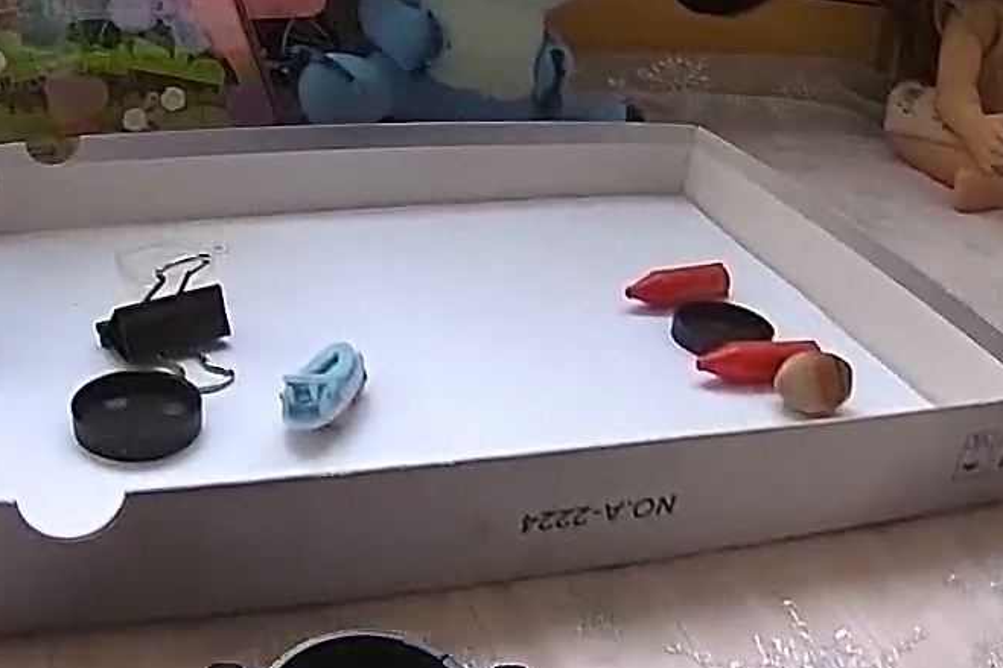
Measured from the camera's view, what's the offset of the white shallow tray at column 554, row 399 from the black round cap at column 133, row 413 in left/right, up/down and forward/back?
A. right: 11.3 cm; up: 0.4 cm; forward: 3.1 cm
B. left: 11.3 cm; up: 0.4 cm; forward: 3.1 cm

A

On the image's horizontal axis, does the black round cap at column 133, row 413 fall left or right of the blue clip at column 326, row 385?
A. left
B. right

A

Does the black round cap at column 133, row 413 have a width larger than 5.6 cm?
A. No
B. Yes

A

